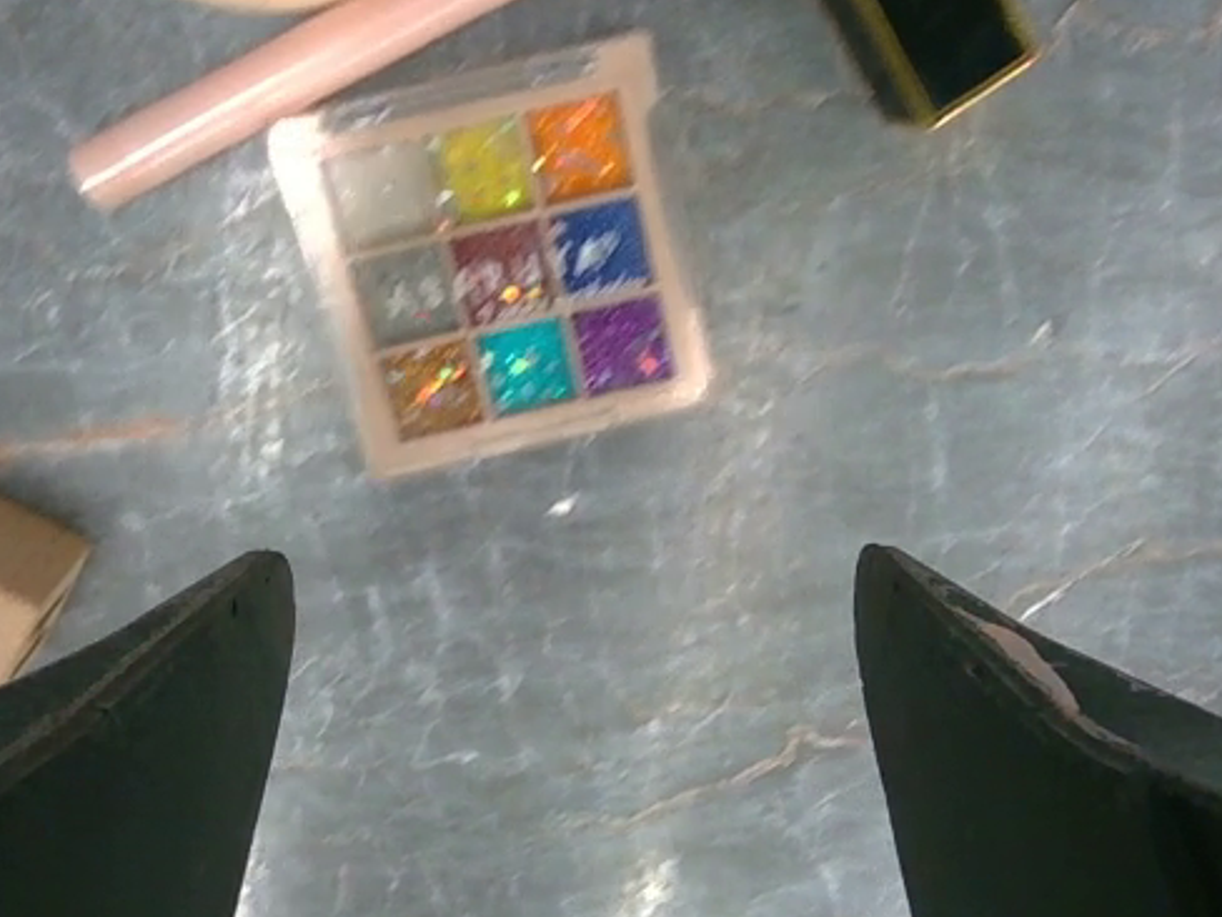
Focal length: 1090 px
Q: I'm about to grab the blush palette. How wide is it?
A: about 6.7 cm
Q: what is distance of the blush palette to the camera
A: about 20.2 cm
